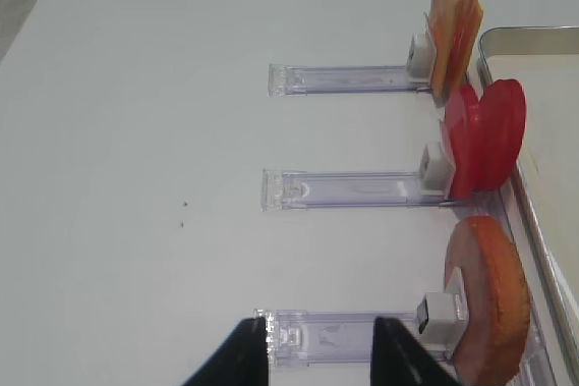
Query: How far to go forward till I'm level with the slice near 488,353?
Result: 0.104 meters more.
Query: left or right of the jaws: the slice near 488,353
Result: That's right.
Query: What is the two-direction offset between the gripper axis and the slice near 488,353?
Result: Move 0.086 meters right and 0.081 meters down.
